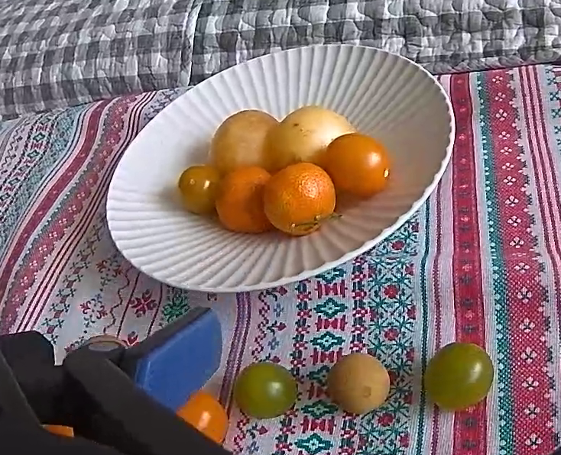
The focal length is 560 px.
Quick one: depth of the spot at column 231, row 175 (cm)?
About 31.8 cm
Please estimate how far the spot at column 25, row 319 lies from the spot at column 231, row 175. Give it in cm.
About 16.5 cm
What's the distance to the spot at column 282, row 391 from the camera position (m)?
About 0.248 m
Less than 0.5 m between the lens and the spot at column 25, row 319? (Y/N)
Y
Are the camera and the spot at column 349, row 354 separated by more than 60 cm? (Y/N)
N
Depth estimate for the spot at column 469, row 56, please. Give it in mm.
About 370 mm
